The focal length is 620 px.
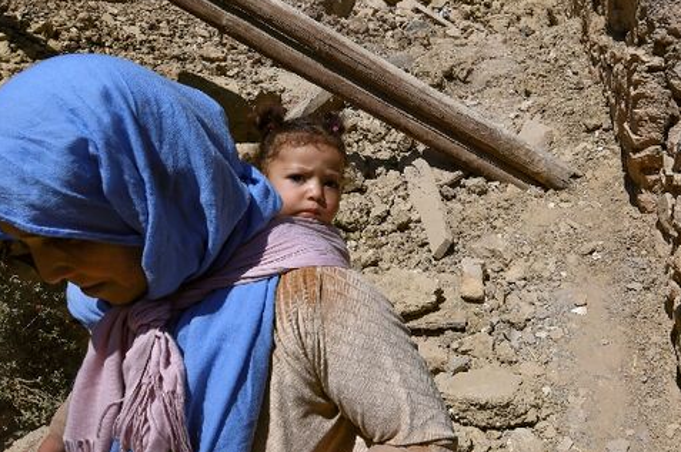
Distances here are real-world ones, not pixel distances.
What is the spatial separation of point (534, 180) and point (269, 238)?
3.01 metres

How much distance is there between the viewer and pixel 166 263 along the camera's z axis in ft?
3.67

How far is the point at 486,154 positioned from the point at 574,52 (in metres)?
1.28

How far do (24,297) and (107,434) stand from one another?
2.08m

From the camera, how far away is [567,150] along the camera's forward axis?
3.99 meters

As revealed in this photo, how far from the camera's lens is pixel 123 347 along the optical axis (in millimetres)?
1282

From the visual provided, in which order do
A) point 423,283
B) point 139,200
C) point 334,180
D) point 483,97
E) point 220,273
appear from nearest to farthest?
point 139,200 < point 220,273 < point 334,180 < point 423,283 < point 483,97

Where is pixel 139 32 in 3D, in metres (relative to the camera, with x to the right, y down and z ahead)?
(-1.71, -1.69, 5.73)

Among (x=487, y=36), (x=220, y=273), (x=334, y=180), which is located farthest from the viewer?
(x=487, y=36)

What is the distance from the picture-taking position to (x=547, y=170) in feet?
12.5

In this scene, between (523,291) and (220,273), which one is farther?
(523,291)

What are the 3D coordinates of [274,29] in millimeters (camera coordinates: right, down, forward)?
(-421, -1330, 4301)

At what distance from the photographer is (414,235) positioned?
3957 mm

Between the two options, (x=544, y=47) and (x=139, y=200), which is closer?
(x=139, y=200)

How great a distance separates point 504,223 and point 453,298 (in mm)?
707

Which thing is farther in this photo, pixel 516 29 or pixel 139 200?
pixel 516 29

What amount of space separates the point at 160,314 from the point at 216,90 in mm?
4103

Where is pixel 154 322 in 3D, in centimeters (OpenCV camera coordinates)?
(-34, 18, 122)

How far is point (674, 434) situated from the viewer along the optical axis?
2420mm

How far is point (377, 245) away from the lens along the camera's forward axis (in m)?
3.98

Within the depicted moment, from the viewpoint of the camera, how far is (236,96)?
5055mm

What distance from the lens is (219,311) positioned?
1201mm

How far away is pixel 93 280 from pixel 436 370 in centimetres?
216
